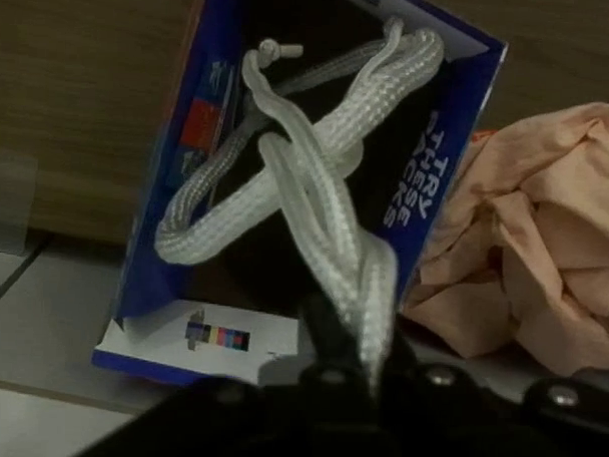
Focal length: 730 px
Compute the depth of the spot at (x=153, y=320) in camera coordinates. A rough figure will do. Don't use digits.
eighteen inches
what depth is the spot at (x=393, y=237) at
A rough figure will do. Don't use digits.
nineteen inches
How far away from the viewer does the peach cloth @ (x=569, y=232) sit? A rough figure will do. Don't use digits.
twenty-three inches
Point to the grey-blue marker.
no grey-blue marker visible
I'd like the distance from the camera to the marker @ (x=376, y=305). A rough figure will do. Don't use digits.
no marker in view
